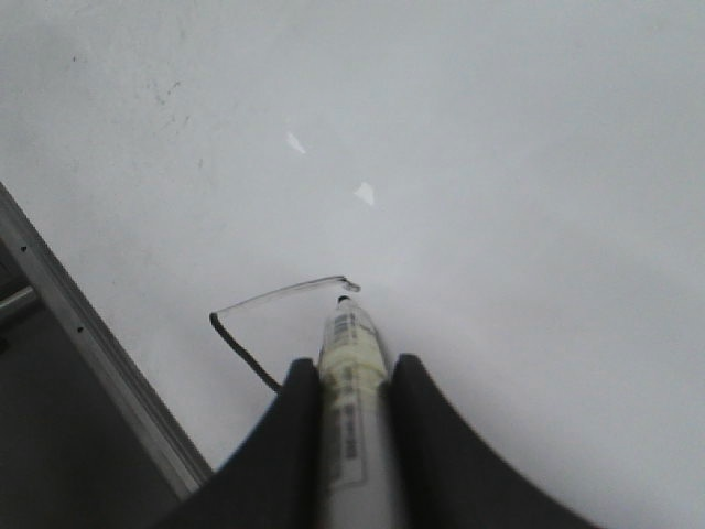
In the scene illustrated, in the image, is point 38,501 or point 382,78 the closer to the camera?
point 382,78

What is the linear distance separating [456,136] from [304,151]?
0.061m

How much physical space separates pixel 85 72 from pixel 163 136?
70 mm

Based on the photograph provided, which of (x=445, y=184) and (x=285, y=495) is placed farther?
(x=445, y=184)

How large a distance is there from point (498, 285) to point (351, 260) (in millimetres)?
53

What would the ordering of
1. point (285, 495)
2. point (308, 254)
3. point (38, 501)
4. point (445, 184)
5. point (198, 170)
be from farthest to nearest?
point (38, 501) > point (198, 170) > point (308, 254) > point (445, 184) > point (285, 495)

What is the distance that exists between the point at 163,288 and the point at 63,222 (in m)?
0.081

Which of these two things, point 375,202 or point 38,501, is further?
point 38,501

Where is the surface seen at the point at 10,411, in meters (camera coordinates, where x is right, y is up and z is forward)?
(-0.723, -0.331, 1.135)

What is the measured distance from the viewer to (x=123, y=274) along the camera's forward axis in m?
0.252

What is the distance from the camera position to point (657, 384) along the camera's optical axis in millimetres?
144

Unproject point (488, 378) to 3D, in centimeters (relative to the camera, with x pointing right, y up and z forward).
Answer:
(4.0, -3.8, 16.6)

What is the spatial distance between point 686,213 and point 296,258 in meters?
0.126

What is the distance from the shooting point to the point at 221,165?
0.226m

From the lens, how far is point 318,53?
0.203 metres

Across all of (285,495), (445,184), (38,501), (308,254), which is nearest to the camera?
(285,495)

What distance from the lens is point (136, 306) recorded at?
0.246m

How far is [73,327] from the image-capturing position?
0.260 m

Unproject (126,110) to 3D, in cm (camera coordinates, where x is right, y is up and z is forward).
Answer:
(-10.9, 6.7, 25.8)

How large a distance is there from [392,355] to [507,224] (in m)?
0.058

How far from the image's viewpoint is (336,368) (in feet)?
0.325

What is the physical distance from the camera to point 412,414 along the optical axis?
0.088m

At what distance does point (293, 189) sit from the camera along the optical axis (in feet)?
0.679
